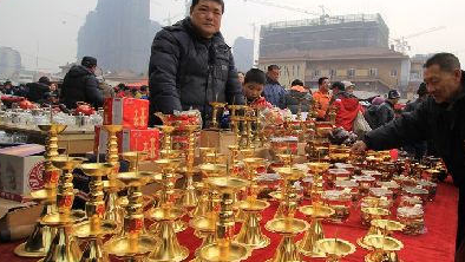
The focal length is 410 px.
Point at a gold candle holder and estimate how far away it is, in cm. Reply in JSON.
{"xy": [132, 254], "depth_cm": 71.8}
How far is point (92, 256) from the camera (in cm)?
79.1
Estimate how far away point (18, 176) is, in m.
1.03
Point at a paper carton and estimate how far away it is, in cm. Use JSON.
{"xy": [17, 171], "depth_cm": 103.5}
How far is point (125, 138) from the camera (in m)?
1.30
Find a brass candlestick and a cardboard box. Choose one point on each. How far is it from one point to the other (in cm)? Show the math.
Brass candlestick: pixel (221, 261), depth ~ 69.7 cm
Cardboard box: pixel (131, 141), depth ~ 131.6 cm
Offset in the image plane ~ 43.6 cm
Depth offset = 131.6 - 69.7 = 61.9 cm
Distance = sqrt(offset in the image plane**2 + depth offset**2) = sqrt(43.6**2 + 61.9**2) = 75.7 cm
